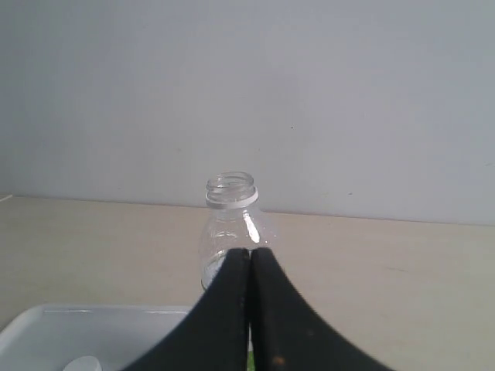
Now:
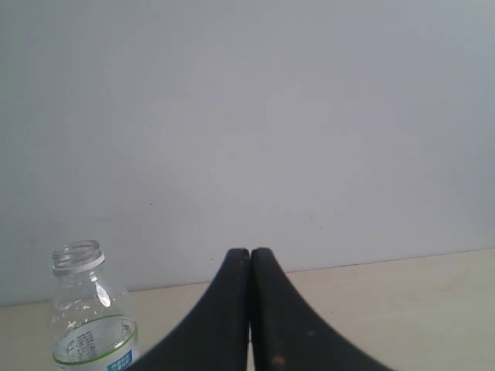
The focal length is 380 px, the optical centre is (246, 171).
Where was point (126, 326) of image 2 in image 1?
hidden
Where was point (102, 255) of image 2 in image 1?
[256, 192]
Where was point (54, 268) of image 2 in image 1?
[208, 199]
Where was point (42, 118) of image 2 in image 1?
[191, 26]
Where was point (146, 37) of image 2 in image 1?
out of view
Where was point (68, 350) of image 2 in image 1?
hidden
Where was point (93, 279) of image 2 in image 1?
[246, 217]
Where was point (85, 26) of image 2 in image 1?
out of view
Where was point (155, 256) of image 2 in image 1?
[291, 181]
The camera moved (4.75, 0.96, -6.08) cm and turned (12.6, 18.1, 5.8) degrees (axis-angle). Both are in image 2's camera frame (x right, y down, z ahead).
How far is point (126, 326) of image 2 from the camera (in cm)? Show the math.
In image 1: hidden, so can't triangulate
Estimated depth ≈ 33.4 cm
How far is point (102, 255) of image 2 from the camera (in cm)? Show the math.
In image 1: (256, 192)
Lens distortion: small
With the camera's turn undone = (256, 192) rotated by (-12.6, -18.1, -5.8) degrees = (137, 287)
Parallax in x = 137 - 102 = 35 px
Pixels from centre = 137 - 246 = -109 px
Depth = (focal length · move right - pixels from centre · move ahead) / parallax = (380 · 4.75 - (-109) · (-6.08)) / 35 = (1805 - 662.72) / 35 = 1142.28 / 35 = 32.6 cm
